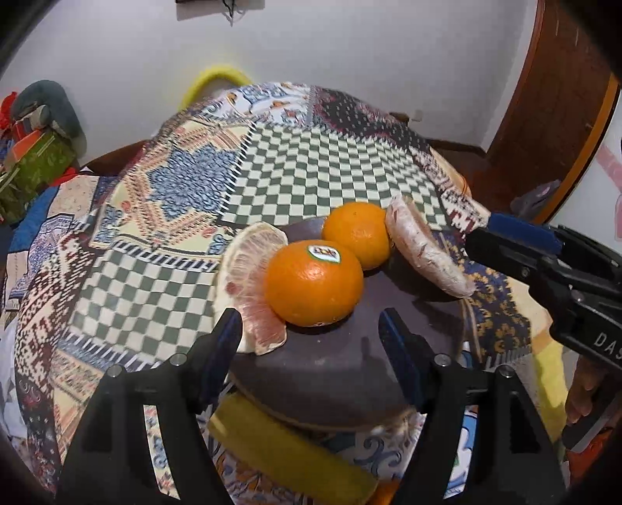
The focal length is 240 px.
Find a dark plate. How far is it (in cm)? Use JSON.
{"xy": [331, 373], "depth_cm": 14.8}
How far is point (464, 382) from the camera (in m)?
0.058
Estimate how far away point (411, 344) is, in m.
0.081
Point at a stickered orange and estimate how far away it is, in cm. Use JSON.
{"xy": [314, 287], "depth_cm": 13.8}
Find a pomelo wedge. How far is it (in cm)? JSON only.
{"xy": [249, 287], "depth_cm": 16.7}
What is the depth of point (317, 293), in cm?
13.8
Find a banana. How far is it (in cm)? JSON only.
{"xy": [288, 455], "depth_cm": 9.1}
